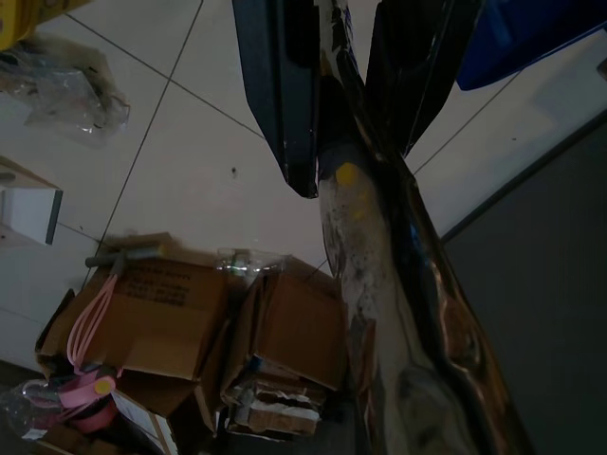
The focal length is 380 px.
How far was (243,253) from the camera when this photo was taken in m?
1.08

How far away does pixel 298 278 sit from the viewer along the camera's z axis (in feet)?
3.69

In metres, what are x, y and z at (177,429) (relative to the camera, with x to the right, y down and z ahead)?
(-0.297, 0.466, 0.892)

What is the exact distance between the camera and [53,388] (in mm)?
911

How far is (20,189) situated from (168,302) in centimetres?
46.7

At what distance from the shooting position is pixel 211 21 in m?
0.70

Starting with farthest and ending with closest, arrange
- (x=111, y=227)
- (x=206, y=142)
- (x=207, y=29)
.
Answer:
1. (x=111, y=227)
2. (x=206, y=142)
3. (x=207, y=29)

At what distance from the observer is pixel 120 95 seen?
0.80 metres

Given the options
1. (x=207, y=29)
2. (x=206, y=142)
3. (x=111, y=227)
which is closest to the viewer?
(x=207, y=29)

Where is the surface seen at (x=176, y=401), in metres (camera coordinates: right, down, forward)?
(-0.291, 0.387, 0.869)

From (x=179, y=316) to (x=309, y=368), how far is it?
0.36 m

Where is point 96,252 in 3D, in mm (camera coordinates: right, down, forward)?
(-613, 53, 1114)

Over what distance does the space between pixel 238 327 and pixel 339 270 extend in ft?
3.41

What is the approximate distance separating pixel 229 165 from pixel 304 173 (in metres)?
0.84

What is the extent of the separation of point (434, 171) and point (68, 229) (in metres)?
1.00

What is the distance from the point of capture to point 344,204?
6.5 cm

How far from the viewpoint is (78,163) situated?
3.005ft

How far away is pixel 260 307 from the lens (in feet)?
3.33

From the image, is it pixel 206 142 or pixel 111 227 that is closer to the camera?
pixel 206 142

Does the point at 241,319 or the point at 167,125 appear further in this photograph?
the point at 241,319

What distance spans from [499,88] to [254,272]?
2.493ft

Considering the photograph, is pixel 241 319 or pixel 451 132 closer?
pixel 451 132

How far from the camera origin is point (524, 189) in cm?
83.3
